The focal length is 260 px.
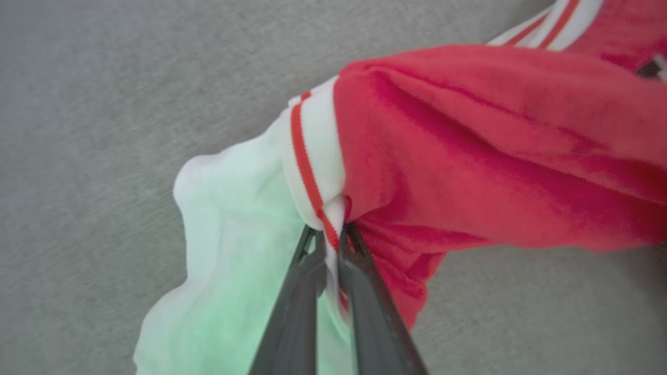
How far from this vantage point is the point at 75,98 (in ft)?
0.386

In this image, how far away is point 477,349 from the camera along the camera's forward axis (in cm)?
10.6

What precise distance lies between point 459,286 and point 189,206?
0.394 ft

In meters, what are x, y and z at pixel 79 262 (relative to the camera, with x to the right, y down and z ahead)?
(-0.121, 0.039, 0.116)

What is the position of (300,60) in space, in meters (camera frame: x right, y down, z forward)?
(-0.014, -0.051, 0.107)

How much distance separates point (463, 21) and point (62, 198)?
0.199 m

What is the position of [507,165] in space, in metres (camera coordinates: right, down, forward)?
(0.059, -0.005, 0.085)

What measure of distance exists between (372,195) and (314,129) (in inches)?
1.16

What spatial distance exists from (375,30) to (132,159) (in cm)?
12.2

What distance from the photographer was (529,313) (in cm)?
10.4

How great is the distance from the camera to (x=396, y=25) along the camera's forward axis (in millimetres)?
103

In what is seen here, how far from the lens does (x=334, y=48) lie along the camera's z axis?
0.346ft

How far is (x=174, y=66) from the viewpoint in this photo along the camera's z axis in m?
0.113

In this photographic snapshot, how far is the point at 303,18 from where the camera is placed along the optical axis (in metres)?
0.107

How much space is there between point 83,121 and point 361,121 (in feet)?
0.438

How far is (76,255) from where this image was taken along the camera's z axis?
116 mm

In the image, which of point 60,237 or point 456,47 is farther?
point 60,237

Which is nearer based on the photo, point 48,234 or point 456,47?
point 456,47

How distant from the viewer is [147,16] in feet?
0.377

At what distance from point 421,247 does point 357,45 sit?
0.085m
